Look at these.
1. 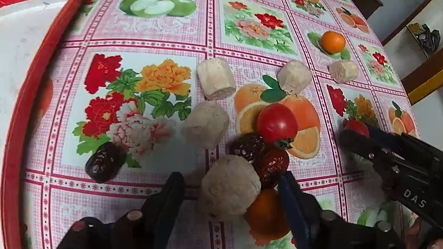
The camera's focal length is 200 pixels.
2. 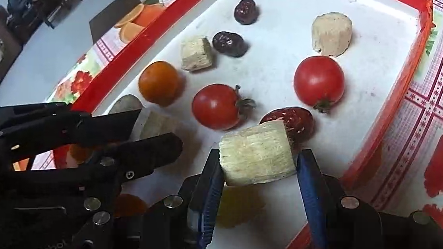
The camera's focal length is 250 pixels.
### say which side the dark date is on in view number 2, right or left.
right

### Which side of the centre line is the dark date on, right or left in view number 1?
left

